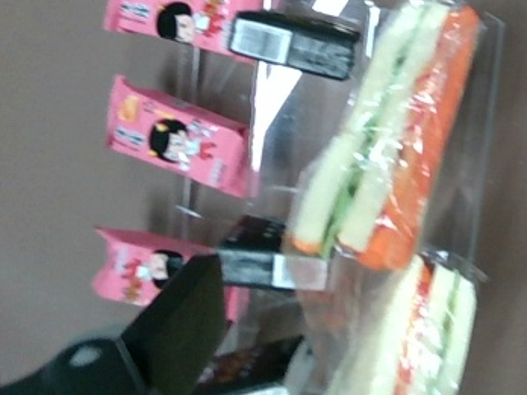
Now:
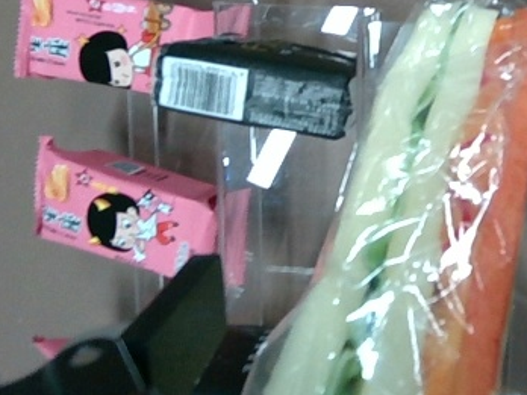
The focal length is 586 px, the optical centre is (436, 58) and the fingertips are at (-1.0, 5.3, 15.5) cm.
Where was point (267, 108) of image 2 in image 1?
[302, 57]
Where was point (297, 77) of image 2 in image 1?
[321, 39]
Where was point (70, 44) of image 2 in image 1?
[150, 9]
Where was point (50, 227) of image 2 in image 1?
[119, 141]
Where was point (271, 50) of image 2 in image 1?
[305, 21]
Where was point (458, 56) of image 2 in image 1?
[424, 30]
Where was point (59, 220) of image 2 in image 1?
[127, 136]
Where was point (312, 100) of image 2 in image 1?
[330, 54]
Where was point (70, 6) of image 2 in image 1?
out of view
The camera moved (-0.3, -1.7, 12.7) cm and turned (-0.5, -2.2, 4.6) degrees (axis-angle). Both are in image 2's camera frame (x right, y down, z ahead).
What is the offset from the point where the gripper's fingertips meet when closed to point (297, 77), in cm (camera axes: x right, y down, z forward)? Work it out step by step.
Match in image 1: (321, 39)
Lens distortion: small
Without the rotation = (321, 39) rotated by (0.5, 2.2, -4.6) degrees = (343, 42)
Shift in x = 343 - 297 = 46 px
Pixels from centre = 343 - 436 = -93 px
Depth = (focal length * move right - pixels from centre * move ahead) / shift = (586 * (-0.3) - (-93) * 12.7) / 46 = (-175.8 - (-1181.1)) / 46 = 1005.3 / 46 = 21.9 cm
Right of the camera = (x - centre x) * depth / focal length = (297 - 436) * 21.9 / 586 = -5.2 cm
Down from the camera = (y - centre y) * depth / focal length = (77 - 58) * 21.9 / 586 = 0.7 cm
Offset = (right, down, depth) - fingertips = (-5.2, 0.7, 21.9) - (-1.0, 5.3, 15.5) = (-4.2, -4.6, 6.4) cm
Would the fingertips close on that exact spot? no
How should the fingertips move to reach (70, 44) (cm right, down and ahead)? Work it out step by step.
Match in image 1: (150, 9)
Lens distortion: small
Without the rotation = (150, 9) rotated by (0.5, 2.2, -4.6) degrees = (174, 27)
Shift in x = 174 - 70 = 104 px
Pixels from centre = 174 - 436 = -262 px
Depth = (focal length * move right - pixels from centre * move ahead) / shift = (586 * (-0.3) - (-262) * 12.7) / 104 = (-175.8 - (-3327.4)) / 104 = 3151.6 / 104 = 30.3 cm
Right of the camera: about -19.2 cm
Down from the camera: about -0.7 cm
Offset = (right, down, depth) - fingertips = (-19.2, -0.7, 30.3) - (-1.0, 5.3, 15.5) = (-18.2, -6.0, 14.8) cm
Would the fingertips close on that exact spot? no
